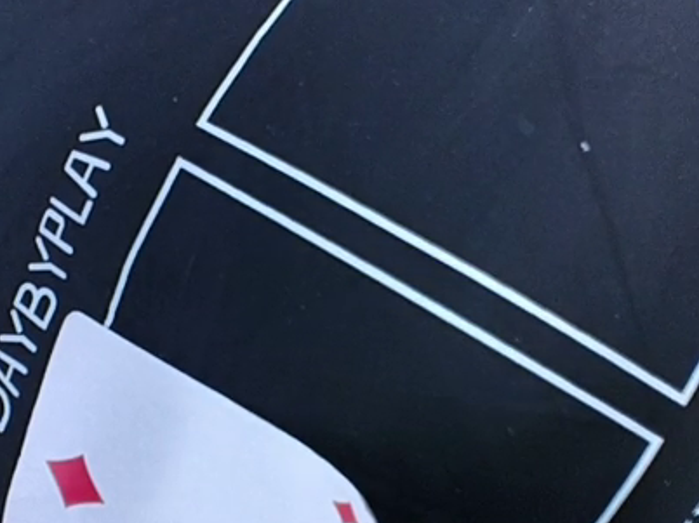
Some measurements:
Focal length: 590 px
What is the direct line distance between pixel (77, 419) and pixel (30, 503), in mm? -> Around 24 mm.
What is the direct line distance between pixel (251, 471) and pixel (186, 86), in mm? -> Around 71 mm.
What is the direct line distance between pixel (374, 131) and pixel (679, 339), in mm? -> Around 60 mm.
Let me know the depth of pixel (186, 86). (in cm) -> It's roughly 10.7 cm from the lens.
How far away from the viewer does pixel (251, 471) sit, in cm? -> Looks like 9.4 cm.
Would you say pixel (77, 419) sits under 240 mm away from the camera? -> Yes
